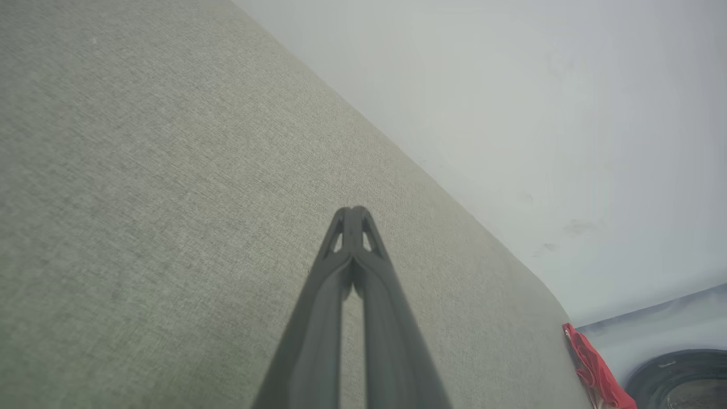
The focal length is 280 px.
Query: In this picture, how far from the camera is the spot at 394,245? (Unit: metres)
Result: 0.281 m
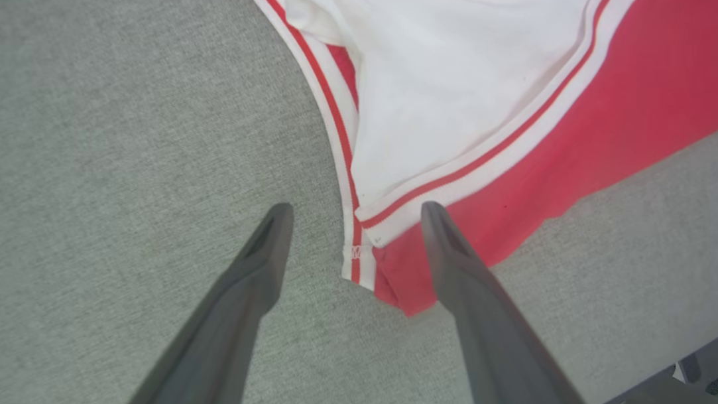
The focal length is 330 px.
Query: In this picture, how far from the camera is the spot at 162,46? (Unit: metres)
Result: 0.146 m
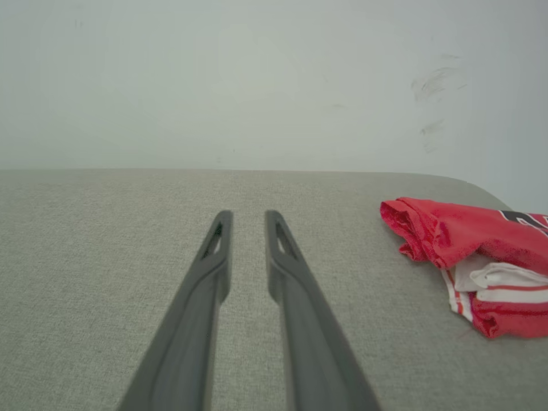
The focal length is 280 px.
Query: In this picture, how far from the camera is the spot at 123,381? (Unit: metres)
Result: 0.181 m
